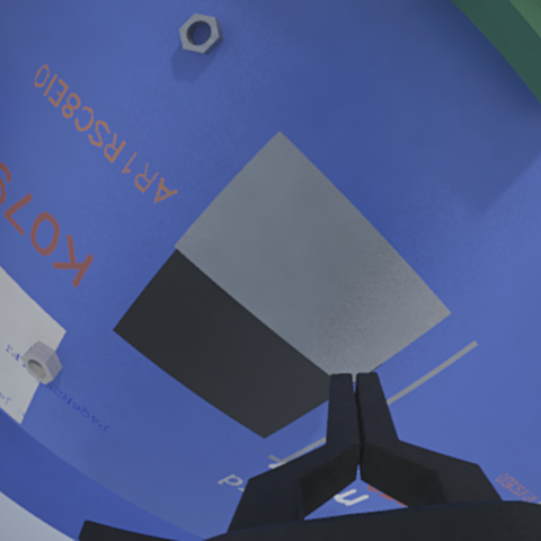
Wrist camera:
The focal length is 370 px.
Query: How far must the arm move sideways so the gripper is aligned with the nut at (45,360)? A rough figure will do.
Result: Left 5 in.
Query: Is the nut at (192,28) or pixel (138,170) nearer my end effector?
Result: Pixel (138,170).
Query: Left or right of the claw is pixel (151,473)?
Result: Left.
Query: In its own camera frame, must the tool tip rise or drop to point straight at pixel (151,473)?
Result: Down.
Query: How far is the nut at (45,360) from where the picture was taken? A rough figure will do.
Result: Around 5 in.
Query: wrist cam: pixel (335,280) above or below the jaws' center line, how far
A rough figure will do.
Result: Up 1 in.
